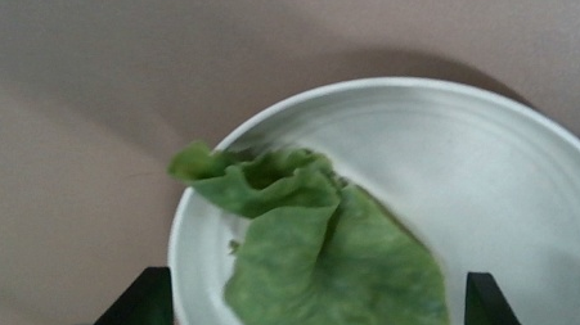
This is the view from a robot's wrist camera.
gripper to the beige plate at pixel (526,217) move?? left right up down fwd back
Measure in inches. Use signs: + is right and up and forward.
=> (3.2, 0.5, 1.6)
What distance along the pointing axis separates the jaws from the green lettuce at pixel (335,270), in inches?
=> 2.0
